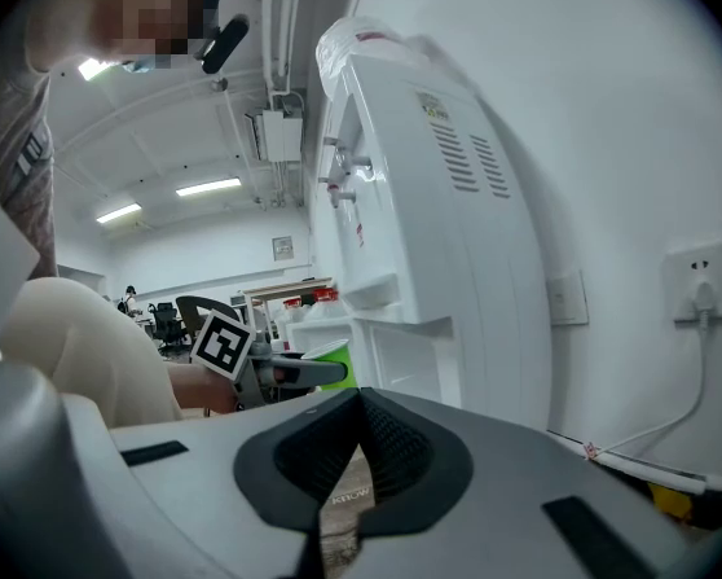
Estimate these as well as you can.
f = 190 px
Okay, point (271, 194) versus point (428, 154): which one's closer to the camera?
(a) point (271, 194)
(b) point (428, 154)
(b) point (428, 154)
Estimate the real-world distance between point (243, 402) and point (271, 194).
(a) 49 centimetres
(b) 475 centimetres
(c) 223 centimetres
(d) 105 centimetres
(b) 475 centimetres
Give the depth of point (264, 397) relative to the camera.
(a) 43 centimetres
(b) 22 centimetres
(b) 22 centimetres
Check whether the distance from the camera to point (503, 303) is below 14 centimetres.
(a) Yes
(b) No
(b) No
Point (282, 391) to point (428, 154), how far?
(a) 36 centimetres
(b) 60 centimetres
(a) 36 centimetres
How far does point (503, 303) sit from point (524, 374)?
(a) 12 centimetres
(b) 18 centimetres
(a) 12 centimetres
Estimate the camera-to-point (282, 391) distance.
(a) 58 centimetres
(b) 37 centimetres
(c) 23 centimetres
(c) 23 centimetres
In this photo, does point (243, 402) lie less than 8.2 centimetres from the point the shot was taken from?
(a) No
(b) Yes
(a) No
